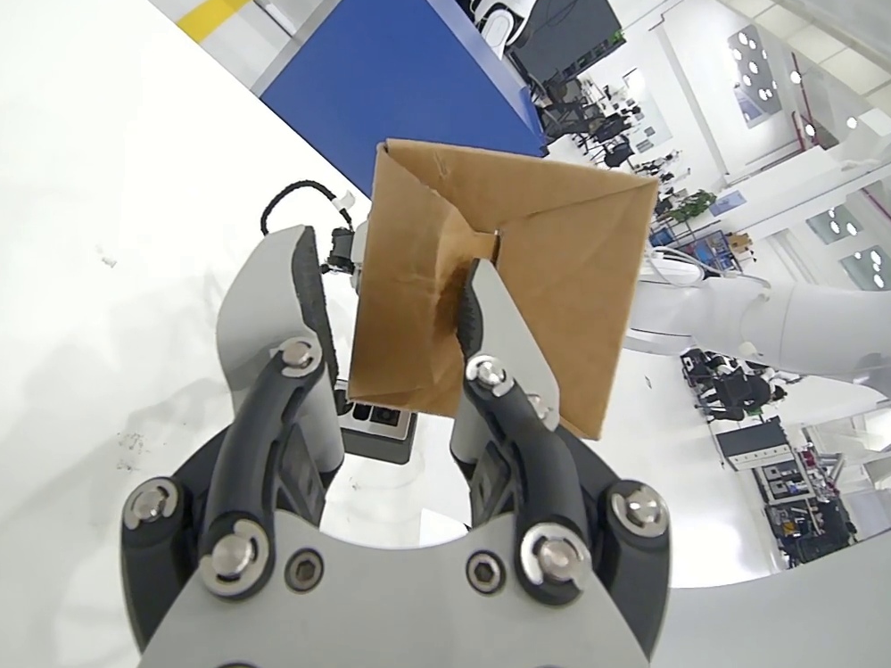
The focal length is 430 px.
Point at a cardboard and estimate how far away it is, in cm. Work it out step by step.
Location: (565, 232)
Endpoints: (363, 267), (629, 308)
Span in pixels = √((629 - 363)² + (308 - 267)²) = 269 px
True span ≈ 8.1 cm
Distance = focal length · true span / span in pixels = 430 · 8.1 / 269 = 12.9 cm
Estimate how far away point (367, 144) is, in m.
1.116
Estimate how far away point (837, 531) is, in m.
4.970
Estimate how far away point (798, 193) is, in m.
4.779
